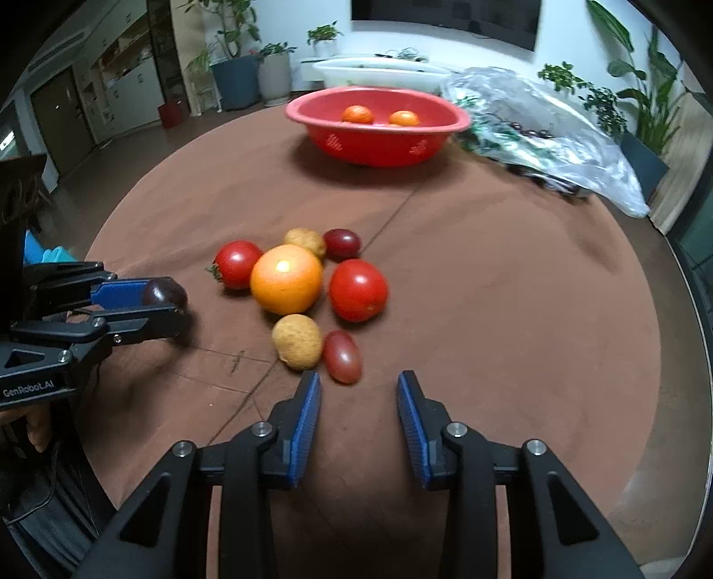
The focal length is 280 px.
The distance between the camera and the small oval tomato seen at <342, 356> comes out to 126 millimetres.
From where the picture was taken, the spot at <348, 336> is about 135 millimetres away.
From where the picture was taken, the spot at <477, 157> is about 275 millimetres away.
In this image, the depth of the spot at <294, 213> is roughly 205 millimetres.
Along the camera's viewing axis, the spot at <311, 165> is 249 millimetres out.
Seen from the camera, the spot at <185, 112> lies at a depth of 1924 millimetres.
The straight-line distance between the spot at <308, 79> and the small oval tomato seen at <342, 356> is 2308 millimetres.
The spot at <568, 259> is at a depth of 185 millimetres.
